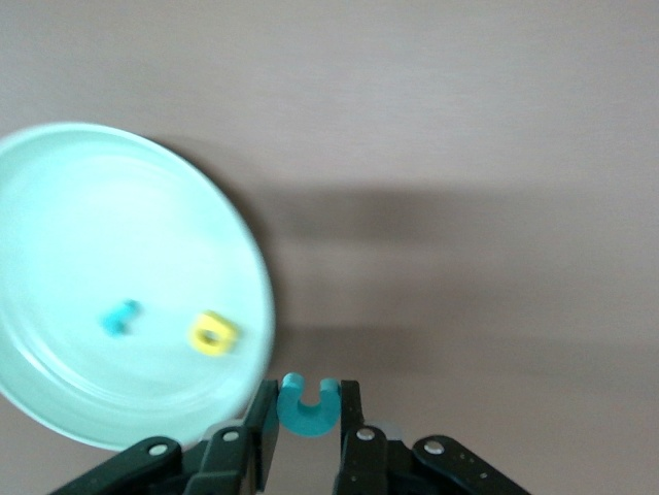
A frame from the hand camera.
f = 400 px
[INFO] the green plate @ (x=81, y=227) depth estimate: 240 millimetres
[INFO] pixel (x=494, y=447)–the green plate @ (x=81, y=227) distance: 288 millimetres
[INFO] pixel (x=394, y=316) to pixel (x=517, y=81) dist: 140 millimetres
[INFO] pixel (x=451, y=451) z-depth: 107 millimetres
